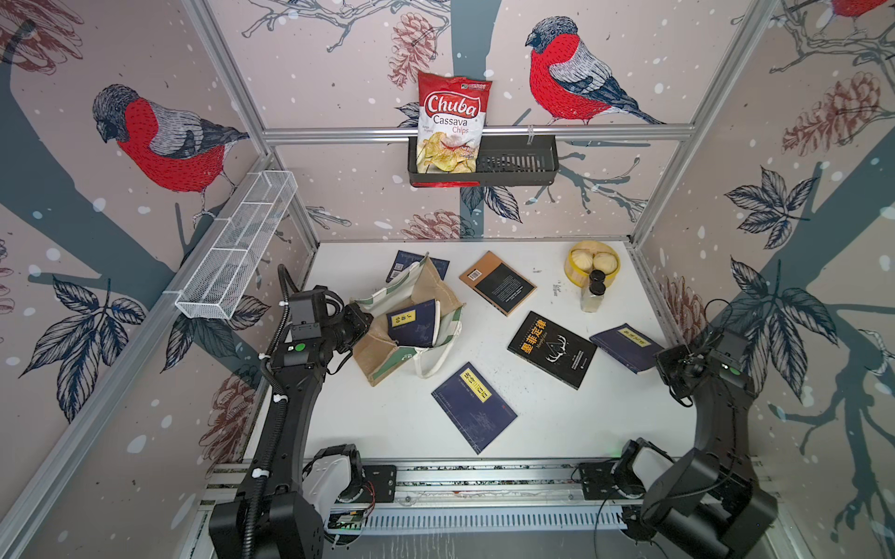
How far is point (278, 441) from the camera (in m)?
0.434
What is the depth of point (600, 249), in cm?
114.9
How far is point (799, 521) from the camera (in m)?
0.703
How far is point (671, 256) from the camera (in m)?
1.093
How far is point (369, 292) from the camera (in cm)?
78.4
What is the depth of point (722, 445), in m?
0.439
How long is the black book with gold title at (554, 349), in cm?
21.1
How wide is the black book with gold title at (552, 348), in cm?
14.4
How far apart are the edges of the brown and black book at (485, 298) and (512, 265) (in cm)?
15.7
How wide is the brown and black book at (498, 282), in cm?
21.9
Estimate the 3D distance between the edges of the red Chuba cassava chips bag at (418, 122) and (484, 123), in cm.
16.9
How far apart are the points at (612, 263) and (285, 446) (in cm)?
98.5
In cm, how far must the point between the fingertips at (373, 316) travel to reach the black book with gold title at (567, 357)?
53.1
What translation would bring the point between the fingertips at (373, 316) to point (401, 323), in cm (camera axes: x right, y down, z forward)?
4.0, 4.4, 15.7
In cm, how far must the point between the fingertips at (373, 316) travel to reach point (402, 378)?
21.8
